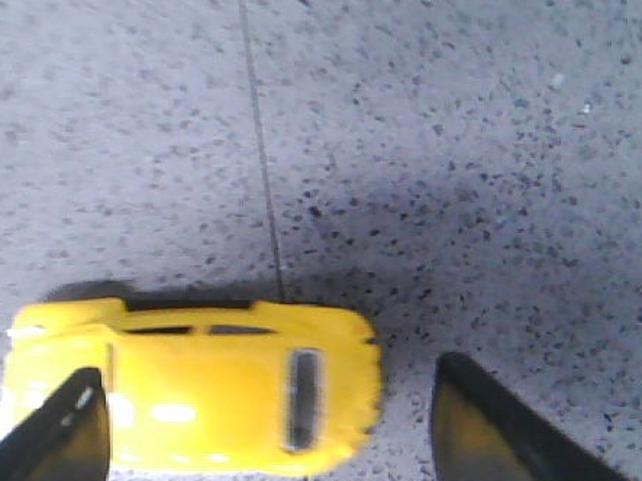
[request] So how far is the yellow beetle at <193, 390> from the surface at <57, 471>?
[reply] It comes to 0.087 m.
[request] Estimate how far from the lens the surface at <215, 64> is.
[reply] Somewhere near 0.213 m.
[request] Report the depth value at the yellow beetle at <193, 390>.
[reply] Around 0.173 m.
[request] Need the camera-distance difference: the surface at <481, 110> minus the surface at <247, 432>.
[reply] About 0.039 m further away.
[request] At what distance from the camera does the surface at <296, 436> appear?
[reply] Around 0.177 m.
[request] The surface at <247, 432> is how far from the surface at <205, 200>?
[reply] About 0.072 m, straight-line.
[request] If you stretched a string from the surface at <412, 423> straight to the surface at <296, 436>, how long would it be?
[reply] Somewhere around 0.049 m.
